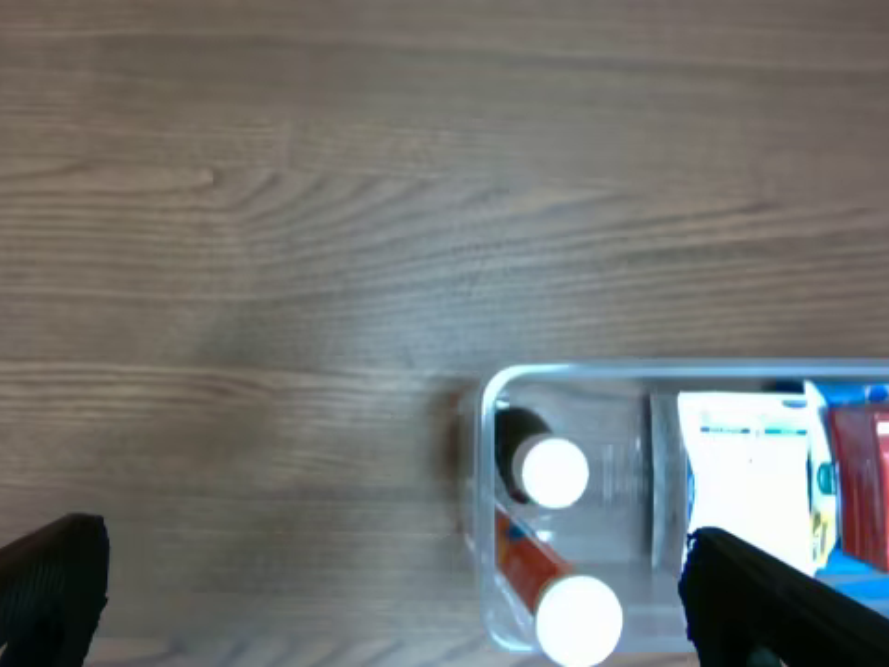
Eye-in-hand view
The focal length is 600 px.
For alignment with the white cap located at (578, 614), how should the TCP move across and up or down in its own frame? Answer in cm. 7.3 centimetres right, 12.8 centimetres down
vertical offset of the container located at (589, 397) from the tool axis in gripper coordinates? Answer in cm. 13.1 centimetres down
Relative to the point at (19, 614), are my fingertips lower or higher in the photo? higher
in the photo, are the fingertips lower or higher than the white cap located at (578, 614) higher
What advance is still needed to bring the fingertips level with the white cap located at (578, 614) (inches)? 3.6 inches
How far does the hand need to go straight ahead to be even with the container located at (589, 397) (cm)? 25.5 centimetres
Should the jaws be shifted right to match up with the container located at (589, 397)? yes
